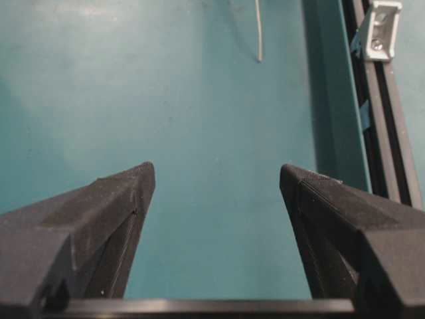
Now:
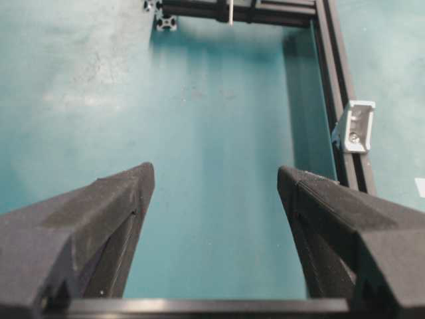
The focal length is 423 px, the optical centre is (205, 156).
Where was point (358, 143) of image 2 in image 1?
[381, 51]
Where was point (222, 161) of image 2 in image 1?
[229, 75]
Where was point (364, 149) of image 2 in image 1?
[388, 57]
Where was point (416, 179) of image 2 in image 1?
out of view
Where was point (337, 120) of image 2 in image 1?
[358, 26]
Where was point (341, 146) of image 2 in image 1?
[362, 54]
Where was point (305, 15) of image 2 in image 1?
out of view
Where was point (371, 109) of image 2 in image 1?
[397, 11]
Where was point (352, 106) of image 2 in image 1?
[376, 6]
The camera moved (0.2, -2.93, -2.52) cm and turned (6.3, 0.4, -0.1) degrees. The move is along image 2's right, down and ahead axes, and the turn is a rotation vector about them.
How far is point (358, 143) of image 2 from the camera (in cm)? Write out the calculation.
In image 1: (381, 51)
Lens distortion: small
Corrected for the turn = (381, 51) rotated by (-6.3, -0.4, 0.1) degrees = (374, 100)
Parallax in y = 100 − 143 = -43 px
Pixels from centre = 100 − 156 = -56 px
Depth = (focal length × move down − pixels from centre × move ahead) / parallax = (423 × (-2.93) − (-56) × (-2.52)) / (-43) = (-1239.39 − 141.12) / (-43) = -1380.51 / (-43) = 32.1 cm
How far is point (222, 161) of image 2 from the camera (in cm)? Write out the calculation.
In image 1: (229, 75)
Lens distortion: small
Corrected for the turn = (229, 75) rotated by (-6.3, -0.4, 0.1) degrees = (226, 122)
Parallax in y = 122 − 161 = -39 px
Pixels from centre = 122 − 156 = -34 px
Depth = (focal length × move down − pixels from centre × move ahead) / parallax = (423 × (-2.93) − (-34) × (-2.52)) / (-39) = (-1239.39 − 85.68) / (-39) = -1325.07 / (-39) = 34.0 cm
